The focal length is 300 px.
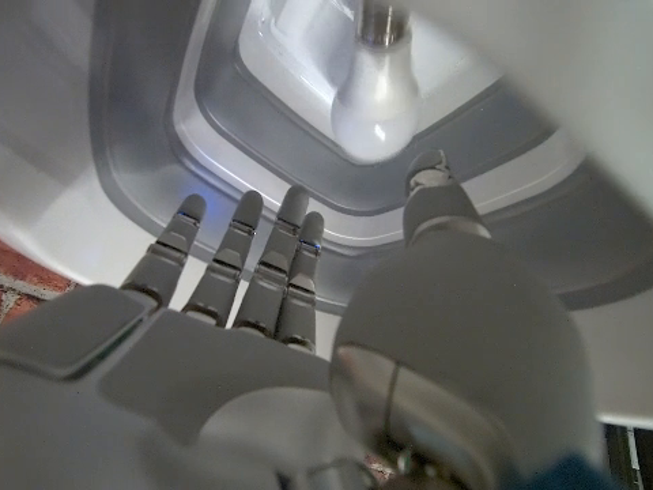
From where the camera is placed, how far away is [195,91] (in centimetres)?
18.2

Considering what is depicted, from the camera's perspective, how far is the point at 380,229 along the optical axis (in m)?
0.254

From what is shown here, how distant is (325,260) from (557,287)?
15.1 cm

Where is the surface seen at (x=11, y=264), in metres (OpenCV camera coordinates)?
(-0.403, 0.023, 0.341)

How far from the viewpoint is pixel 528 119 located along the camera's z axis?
182 millimetres

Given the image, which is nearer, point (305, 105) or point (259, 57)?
point (259, 57)

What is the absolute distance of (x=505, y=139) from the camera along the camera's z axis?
192 mm

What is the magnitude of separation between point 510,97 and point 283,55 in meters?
0.152

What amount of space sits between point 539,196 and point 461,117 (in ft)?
0.257

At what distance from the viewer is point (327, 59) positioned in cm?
23.1

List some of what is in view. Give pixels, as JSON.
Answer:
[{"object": "white light bulb", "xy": [380, 82]}]

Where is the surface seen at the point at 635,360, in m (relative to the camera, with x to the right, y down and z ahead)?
(0.110, 0.039, 0.121)

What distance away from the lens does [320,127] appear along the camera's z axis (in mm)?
259

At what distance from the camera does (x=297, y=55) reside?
9.03 inches

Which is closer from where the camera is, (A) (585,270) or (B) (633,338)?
(B) (633,338)

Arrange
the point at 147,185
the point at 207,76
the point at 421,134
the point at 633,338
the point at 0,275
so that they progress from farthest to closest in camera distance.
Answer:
the point at 0,275 > the point at 421,134 > the point at 207,76 > the point at 147,185 > the point at 633,338

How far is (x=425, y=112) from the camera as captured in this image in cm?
23.8

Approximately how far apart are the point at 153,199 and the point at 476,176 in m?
0.201
